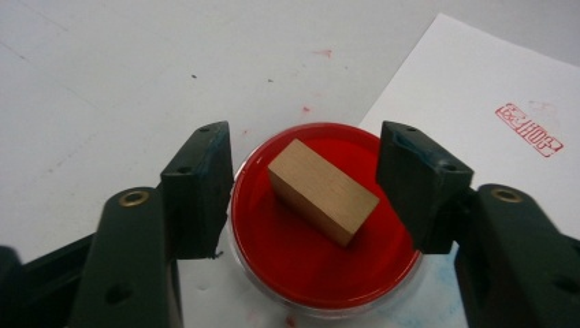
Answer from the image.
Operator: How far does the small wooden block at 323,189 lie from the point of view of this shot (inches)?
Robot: Around 3.8 inches.
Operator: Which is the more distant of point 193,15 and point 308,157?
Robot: It would be point 193,15.
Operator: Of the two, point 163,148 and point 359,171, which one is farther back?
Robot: Point 163,148 is the farther one.
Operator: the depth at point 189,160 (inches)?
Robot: Point 189,160 sits about 3.1 inches away.
